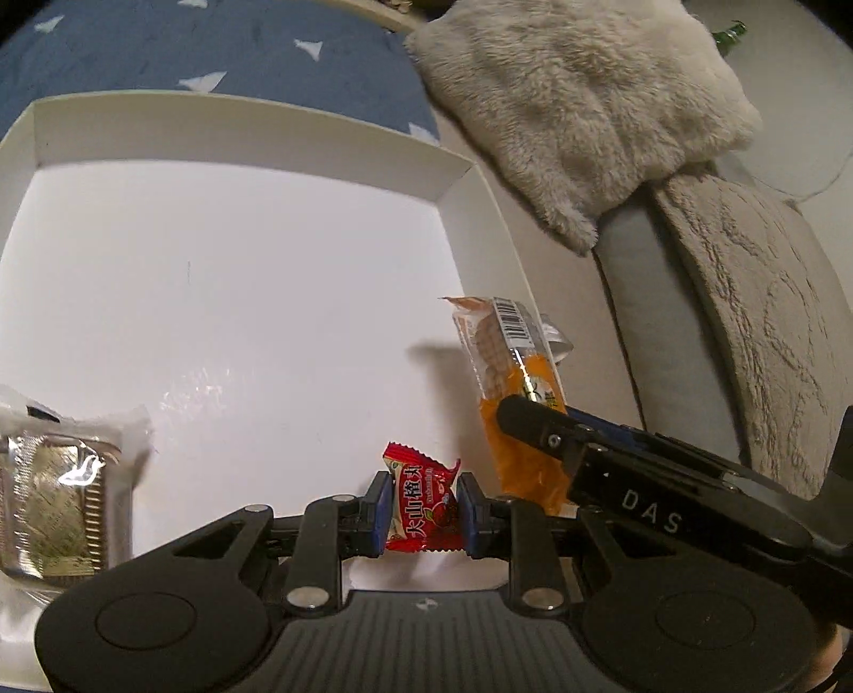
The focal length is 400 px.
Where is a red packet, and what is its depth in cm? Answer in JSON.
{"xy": [425, 523], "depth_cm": 13.6}
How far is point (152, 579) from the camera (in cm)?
5.5
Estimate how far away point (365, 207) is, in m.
0.264
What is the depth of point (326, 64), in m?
0.281
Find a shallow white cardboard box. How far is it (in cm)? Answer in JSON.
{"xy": [241, 268], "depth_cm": 19.7}
